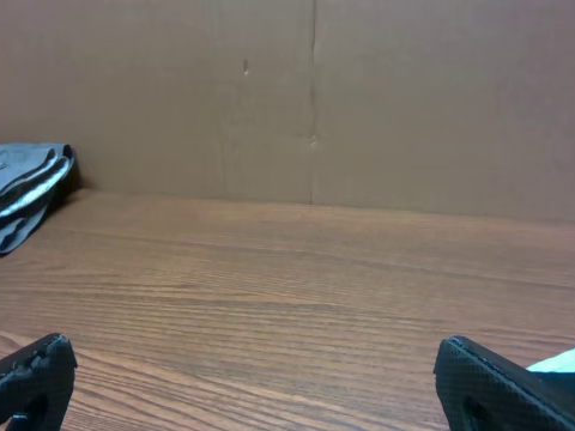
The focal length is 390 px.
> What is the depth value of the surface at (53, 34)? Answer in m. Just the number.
0.602
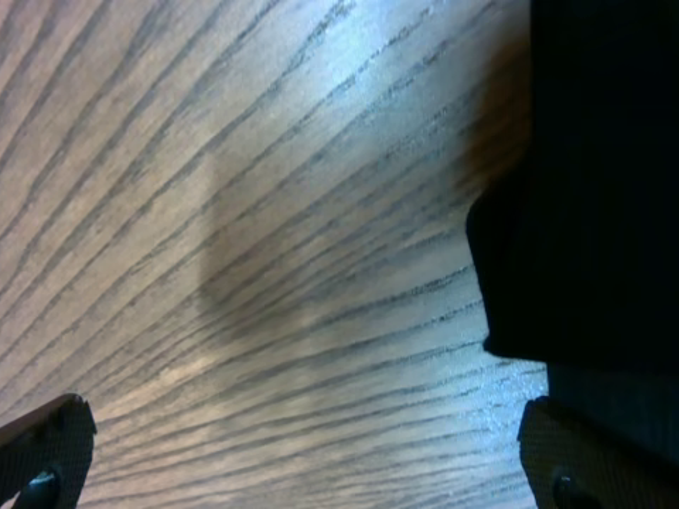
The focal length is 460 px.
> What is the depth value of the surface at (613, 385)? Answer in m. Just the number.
0.106
